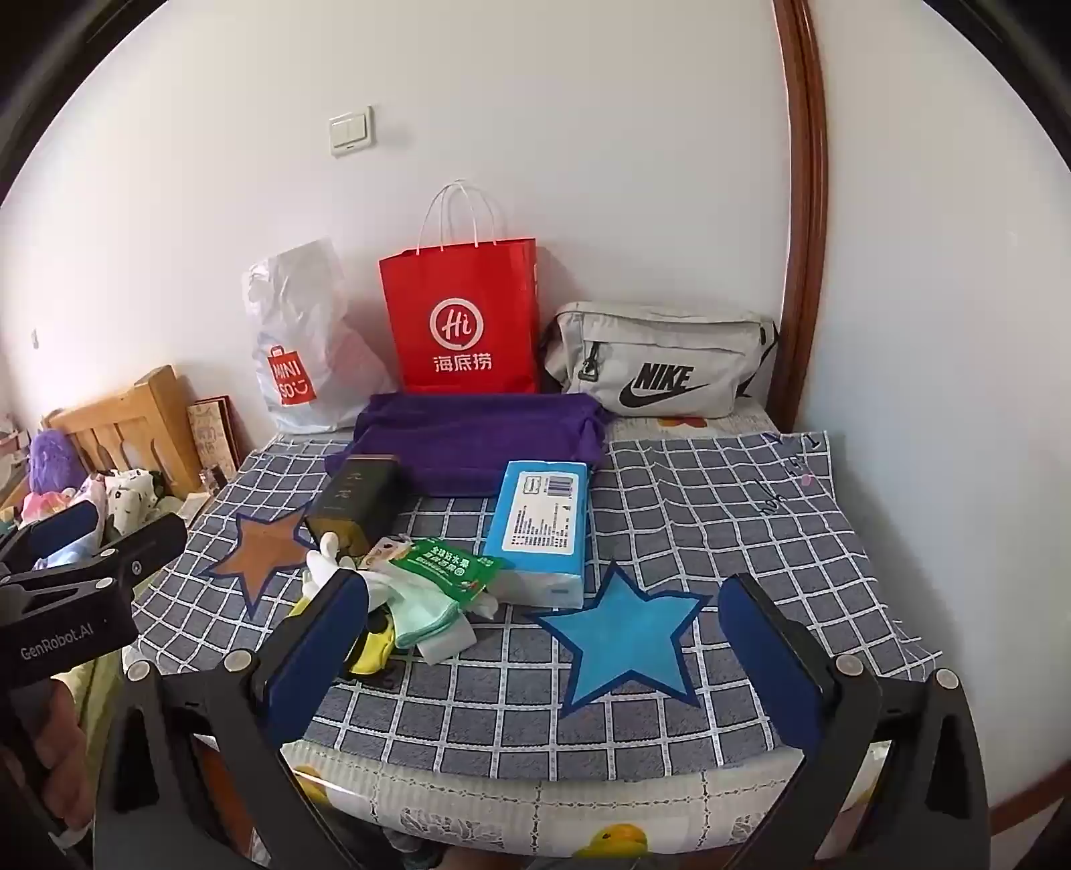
> At what distance from the camera does the blue tissue pack appear? [centimetres] Answer in JSON.
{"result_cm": 39.9}
> Looking at the blue tissue pack, how wide is it? [centimetres] Answer in JSON.
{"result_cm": 8.9}
> Quick one: depth of the grey Nike bag seen at (648, 361)? [centimetres] Answer in JSON.
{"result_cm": 60.7}
> Next, the distance between the red paper bag seen at (462, 309) and the Miniso plastic bag seen at (318, 373). [centimetres] Answer in JSON.
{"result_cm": 24.8}
